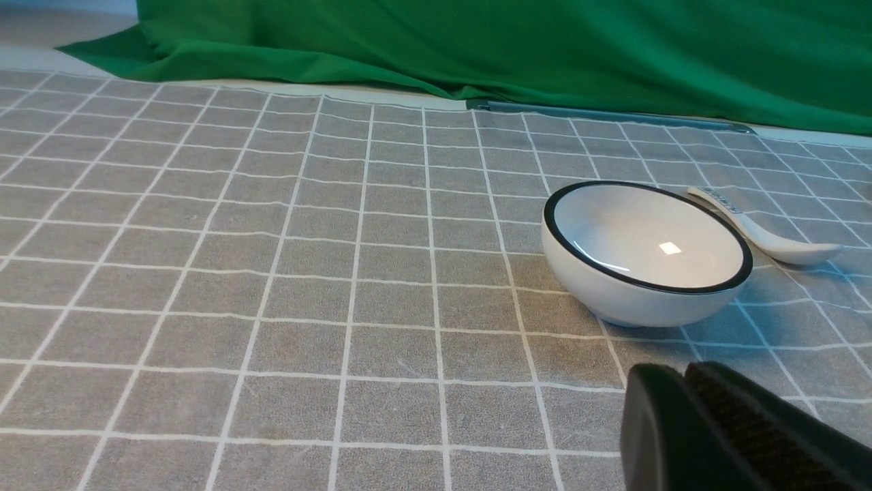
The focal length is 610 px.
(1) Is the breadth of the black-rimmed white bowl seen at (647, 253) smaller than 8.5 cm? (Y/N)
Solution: N
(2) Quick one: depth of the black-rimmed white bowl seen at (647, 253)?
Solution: ~37.5 cm
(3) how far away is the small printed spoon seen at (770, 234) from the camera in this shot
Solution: ~44.9 cm
